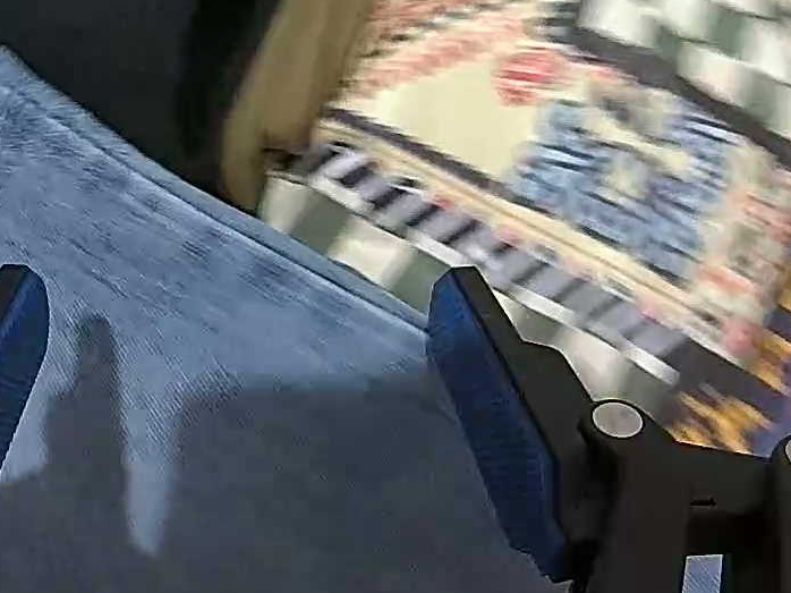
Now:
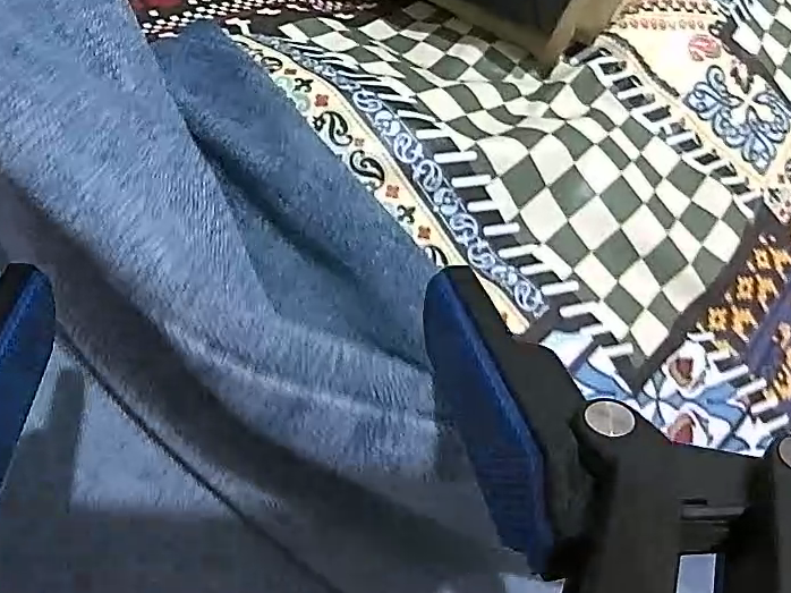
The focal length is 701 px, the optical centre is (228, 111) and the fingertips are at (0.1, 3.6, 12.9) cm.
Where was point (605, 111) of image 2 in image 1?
[367, 253]
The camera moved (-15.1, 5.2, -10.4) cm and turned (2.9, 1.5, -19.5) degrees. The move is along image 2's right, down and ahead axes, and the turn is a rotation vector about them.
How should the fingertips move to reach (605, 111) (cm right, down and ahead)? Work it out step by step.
In image 1: (367, 253)
Lens distortion: too large to triangulate
Depth ≈ 26.1 cm
Right of the camera ≈ 15.7 cm
Down from the camera ≈ 0.0 cm
From the fingertips = (right, down, depth) - fingertips = (15.7, 0.0, 26.1) - (0.1, 3.6, 12.9) = (15.6, -3.6, 13.2) cm
Between the fingers? no
